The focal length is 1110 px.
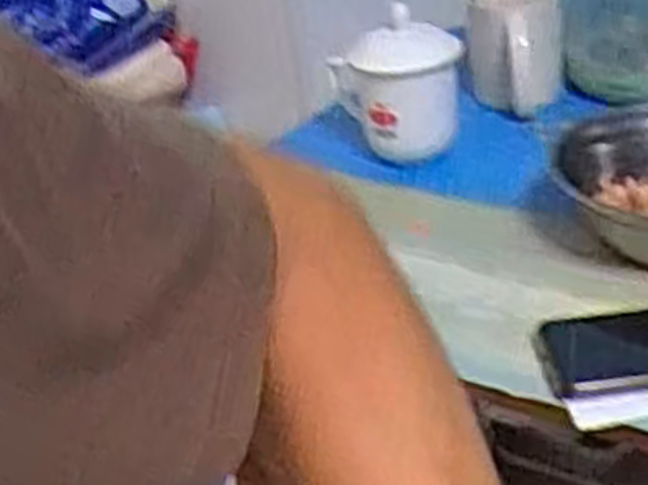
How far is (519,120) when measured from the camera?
0.943 m

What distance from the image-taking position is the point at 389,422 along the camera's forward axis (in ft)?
1.072

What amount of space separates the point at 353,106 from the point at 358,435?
0.621m

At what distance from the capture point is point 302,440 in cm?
32.8

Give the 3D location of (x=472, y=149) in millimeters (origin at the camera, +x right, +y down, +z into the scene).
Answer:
(124, -78, 917)

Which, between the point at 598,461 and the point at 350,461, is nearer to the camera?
the point at 350,461

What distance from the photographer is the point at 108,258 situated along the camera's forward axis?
0.920 feet

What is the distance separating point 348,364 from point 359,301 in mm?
30

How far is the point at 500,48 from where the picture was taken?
92.9 cm

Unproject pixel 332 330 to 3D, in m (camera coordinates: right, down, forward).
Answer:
(0.003, 0.028, 0.348)

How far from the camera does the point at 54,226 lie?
260mm

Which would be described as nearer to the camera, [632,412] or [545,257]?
[632,412]

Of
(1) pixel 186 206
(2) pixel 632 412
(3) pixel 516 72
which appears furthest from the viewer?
(3) pixel 516 72

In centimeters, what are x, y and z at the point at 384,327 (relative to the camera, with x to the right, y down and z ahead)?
(1.9, 2.7, 35.4)

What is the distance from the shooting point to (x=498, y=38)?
3.014 feet

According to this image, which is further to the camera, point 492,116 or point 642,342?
point 492,116

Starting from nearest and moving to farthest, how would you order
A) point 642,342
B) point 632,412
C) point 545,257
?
point 632,412
point 642,342
point 545,257

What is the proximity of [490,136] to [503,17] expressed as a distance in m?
0.100

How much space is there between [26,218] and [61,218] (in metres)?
0.012

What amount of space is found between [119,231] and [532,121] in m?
0.695

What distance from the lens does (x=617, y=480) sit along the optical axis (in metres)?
1.084

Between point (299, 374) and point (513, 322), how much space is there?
1.276 ft

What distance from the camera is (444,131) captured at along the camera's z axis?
851 millimetres
